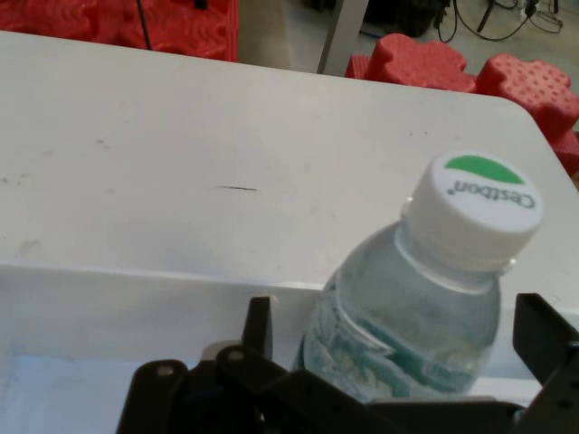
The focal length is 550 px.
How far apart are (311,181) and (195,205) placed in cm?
9.4

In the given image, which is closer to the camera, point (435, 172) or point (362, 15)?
point (435, 172)

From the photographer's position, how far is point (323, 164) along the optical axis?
43.8 cm

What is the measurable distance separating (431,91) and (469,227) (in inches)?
17.20

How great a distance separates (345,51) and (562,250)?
787 millimetres

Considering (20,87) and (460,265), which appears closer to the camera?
(460,265)

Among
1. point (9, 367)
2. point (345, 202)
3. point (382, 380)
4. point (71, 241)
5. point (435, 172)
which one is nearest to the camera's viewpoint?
point (435, 172)

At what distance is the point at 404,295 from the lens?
16.2cm

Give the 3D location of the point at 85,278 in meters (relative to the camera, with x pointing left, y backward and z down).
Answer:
(0.088, -0.237, 0.027)

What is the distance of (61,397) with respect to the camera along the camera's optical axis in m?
0.27

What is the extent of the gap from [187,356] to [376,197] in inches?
7.92

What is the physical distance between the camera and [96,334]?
27.1 centimetres

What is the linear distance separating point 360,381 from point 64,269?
0.13 metres

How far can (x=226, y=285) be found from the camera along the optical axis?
245 millimetres

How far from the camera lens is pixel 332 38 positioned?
109.7cm

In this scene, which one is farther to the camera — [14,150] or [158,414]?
[14,150]

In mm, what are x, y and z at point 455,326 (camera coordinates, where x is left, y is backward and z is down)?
(-48, -161, 32)

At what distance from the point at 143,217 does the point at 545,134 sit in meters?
0.55

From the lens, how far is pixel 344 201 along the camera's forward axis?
1.359 feet

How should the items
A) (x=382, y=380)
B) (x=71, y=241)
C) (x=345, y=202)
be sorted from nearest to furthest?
(x=382, y=380)
(x=71, y=241)
(x=345, y=202)

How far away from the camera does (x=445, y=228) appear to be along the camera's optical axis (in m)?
0.14

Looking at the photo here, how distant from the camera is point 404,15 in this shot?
174.3 centimetres

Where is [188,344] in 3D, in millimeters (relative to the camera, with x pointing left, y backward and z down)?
(52, -282, 66)
